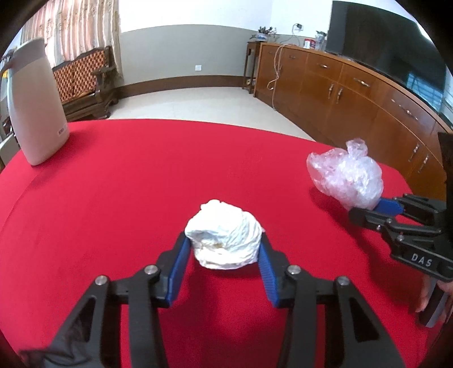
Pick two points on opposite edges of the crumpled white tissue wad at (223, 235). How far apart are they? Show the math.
True size ≈ 4.6 cm
Endpoints: (212, 269), (234, 206)
Apparent size = √((234 - 212)² + (269 - 206)²) = 67 px
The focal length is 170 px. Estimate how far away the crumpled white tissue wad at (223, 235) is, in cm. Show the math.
Depth = focal length · true size / apparent size = 170 · 4.6 / 67 = 11.7 cm
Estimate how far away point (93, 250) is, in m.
0.123
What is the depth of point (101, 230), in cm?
13.9
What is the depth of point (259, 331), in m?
0.093
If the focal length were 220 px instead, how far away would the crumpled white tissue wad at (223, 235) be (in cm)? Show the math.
Depth = focal length · true size / apparent size = 220 · 4.6 / 67 = 15.1 cm
